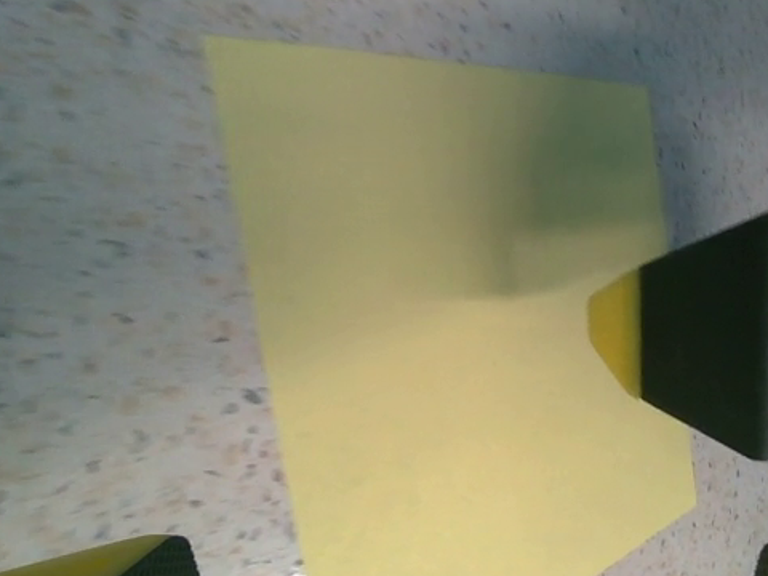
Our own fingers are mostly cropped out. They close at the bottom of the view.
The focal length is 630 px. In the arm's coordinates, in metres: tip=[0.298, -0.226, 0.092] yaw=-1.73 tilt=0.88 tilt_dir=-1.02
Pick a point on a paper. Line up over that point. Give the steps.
Paper: at (439, 212)
Spot straight below the gripper: (253, 489)
Offset right in the picture ≈ 0.056 m
Offset up in the picture ≈ 0.080 m
Picture right, in the arm's axes = (cos(yaw), sin(yaw)) = (cos(-1.73), sin(-1.73)) = (-0.159, -0.987)
Picture up, in the arm's axes = (-sin(yaw), cos(yaw)) = (0.987, -0.159)
Move = offset right * picture right + offset up * picture up = 0.056 * (-0.159, -0.987) + 0.080 * (0.987, -0.159) = (0.070, -0.068) m
New position = tip + move = (0.298, -0.226) + (0.070, -0.068) = (0.368, -0.294) m
Length of the move = sqrt(0.070^2 + (-0.068)^2) = 0.098 m
Lined up already (within 0.02 m)? 0.098 >= 0.02, so no
